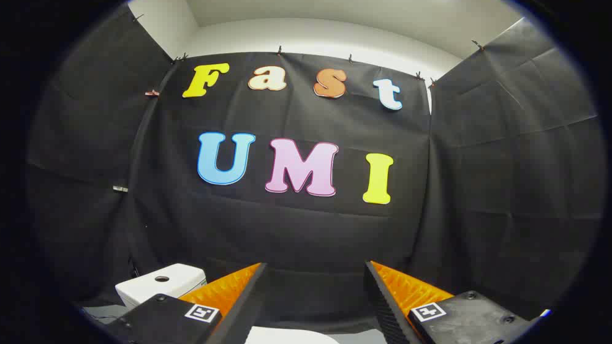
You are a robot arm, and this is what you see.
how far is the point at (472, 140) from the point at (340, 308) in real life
about 135.6 centimetres
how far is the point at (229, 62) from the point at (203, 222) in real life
about 122.2 centimetres
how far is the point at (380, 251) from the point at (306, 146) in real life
about 78.3 centimetres
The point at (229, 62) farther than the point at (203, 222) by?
about 18.3 centimetres
